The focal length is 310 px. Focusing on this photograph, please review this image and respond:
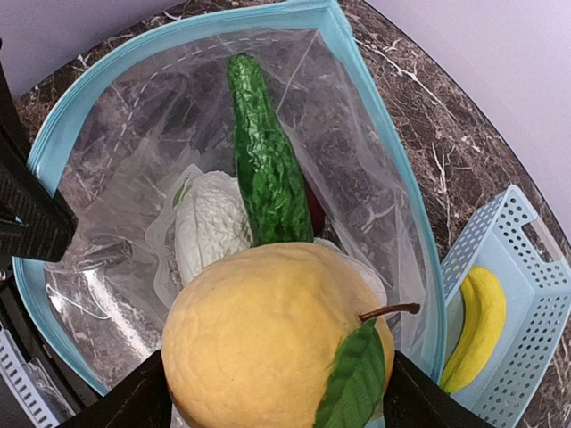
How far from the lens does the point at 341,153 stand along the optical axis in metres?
0.379

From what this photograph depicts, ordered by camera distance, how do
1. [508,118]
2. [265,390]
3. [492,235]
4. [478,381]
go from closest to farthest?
[265,390]
[478,381]
[492,235]
[508,118]

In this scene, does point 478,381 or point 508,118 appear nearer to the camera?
point 478,381

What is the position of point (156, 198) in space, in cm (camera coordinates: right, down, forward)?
(-13.7, -1.8, 32.8)

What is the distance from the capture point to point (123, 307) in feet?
0.947

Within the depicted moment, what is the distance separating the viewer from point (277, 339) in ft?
0.217

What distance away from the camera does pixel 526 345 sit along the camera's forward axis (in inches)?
12.05

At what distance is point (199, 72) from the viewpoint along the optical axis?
0.385m

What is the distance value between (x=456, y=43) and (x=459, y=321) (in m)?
0.473

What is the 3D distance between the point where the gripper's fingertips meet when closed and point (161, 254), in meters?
0.251

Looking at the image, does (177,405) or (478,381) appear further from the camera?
(478,381)

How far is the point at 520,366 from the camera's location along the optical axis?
0.288m

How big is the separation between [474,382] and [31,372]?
1.835 ft

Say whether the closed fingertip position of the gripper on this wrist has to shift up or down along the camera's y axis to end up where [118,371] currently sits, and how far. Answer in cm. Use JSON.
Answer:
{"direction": "down", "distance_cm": 11.6}

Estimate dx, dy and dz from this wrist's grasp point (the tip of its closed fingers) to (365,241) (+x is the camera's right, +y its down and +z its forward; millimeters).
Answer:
(103, -21, 256)

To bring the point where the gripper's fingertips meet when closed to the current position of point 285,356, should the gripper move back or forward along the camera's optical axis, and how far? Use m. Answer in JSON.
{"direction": "back", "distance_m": 0.029}

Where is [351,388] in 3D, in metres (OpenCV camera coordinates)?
(0.017, 0.040, 0.062)

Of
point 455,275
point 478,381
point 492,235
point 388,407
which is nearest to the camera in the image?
point 388,407

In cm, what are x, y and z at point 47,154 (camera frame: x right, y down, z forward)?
(-6.7, -1.7, 7.1)

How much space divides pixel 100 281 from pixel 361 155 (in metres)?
0.351

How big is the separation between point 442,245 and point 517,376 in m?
0.220

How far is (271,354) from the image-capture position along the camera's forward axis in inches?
2.54

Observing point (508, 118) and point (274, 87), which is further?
point (508, 118)

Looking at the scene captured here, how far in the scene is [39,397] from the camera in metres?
0.235

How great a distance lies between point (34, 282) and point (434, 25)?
25.46 inches

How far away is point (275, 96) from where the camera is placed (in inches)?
15.34
